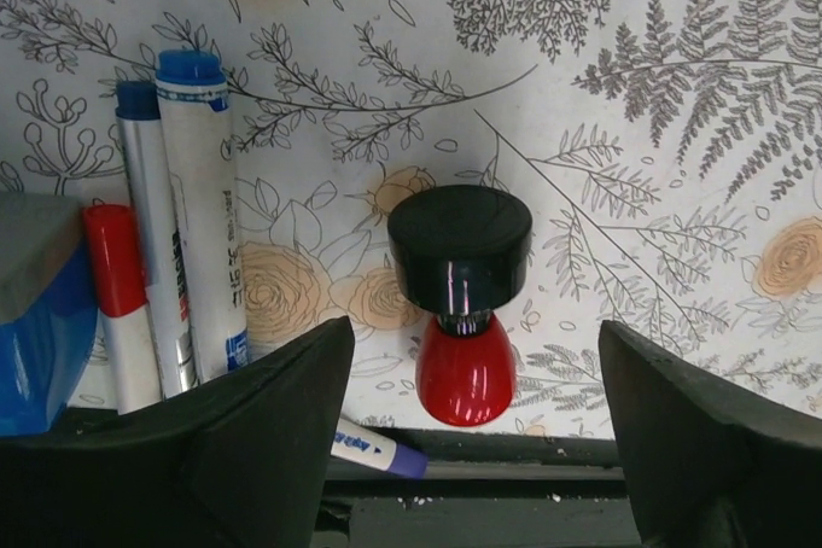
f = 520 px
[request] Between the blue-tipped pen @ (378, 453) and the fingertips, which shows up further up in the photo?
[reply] the fingertips
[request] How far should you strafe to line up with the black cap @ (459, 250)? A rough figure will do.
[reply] 3 mm left
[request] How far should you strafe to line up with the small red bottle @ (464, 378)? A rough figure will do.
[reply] 3 mm left
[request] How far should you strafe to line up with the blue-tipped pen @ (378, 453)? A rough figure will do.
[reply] 40 mm left
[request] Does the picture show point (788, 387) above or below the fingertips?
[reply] below
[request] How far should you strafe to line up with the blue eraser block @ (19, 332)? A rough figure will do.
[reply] 99 mm left
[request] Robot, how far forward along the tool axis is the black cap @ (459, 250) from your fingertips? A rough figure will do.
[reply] 7 mm
